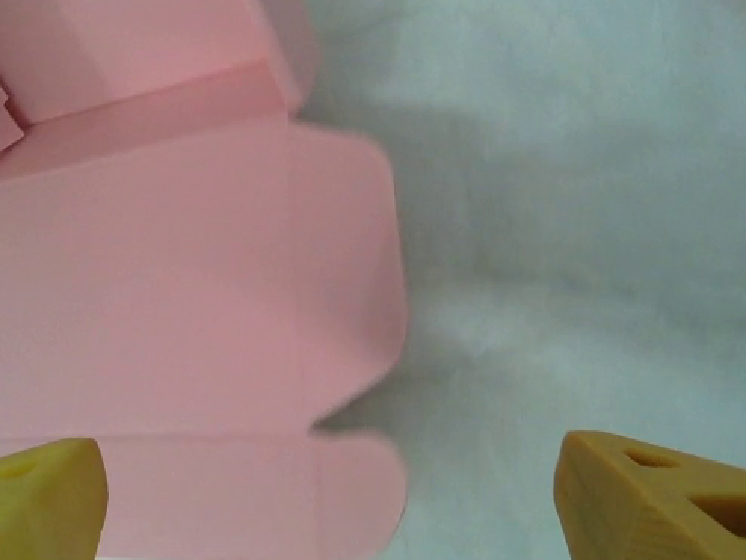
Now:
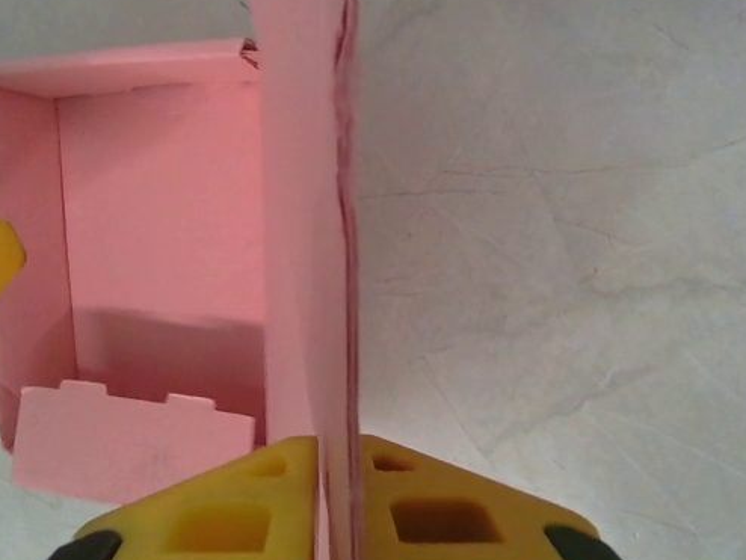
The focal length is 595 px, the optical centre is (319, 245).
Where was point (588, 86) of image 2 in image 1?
[519, 96]
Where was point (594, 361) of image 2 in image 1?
[473, 331]
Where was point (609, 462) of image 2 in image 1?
[464, 436]
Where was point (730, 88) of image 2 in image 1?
[628, 122]
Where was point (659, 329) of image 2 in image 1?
[536, 312]
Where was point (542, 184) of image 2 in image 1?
[465, 165]
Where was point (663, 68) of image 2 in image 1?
[580, 96]
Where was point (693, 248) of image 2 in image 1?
[578, 245]
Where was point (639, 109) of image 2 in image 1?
[555, 123]
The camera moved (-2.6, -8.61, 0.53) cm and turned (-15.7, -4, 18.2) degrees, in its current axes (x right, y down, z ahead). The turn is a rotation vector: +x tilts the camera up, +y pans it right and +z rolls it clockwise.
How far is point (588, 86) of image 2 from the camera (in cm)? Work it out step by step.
Match in image 1: (519, 96)
Lens distortion: small
Corrected for the turn = (519, 96) rotated by (15.7, 4, -18.2) degrees = (502, -174)
Parallax in y = -174 − 86 = -260 px
Pixels from centre = -174 − 245 = -419 px
Depth = (focal length × move down − pixels from centre × move ahead) / parallax = (595 × (-8.61) − (-419) × 0.53) / (-260) = (-5122.95 − (-222.07)) / (-260) = -4900.88 / (-260) = 18.8 cm
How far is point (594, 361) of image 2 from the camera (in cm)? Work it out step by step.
Match in image 1: (473, 331)
Lens distortion: small
Corrected for the turn = (473, 331) rotated by (15.7, 4, -18.2) degrees = (513, 109)
Parallax in y = 109 − 361 = -252 px
Pixels from centre = 109 − 245 = -136 px
Depth = (focal length × move down − pixels from centre × move ahead) / parallax = (595 × (-8.61) − (-136) × 0.53) / (-252) = (-5122.95 − (-72.08)) / (-252) = -5050.87 / (-252) = 20.0 cm
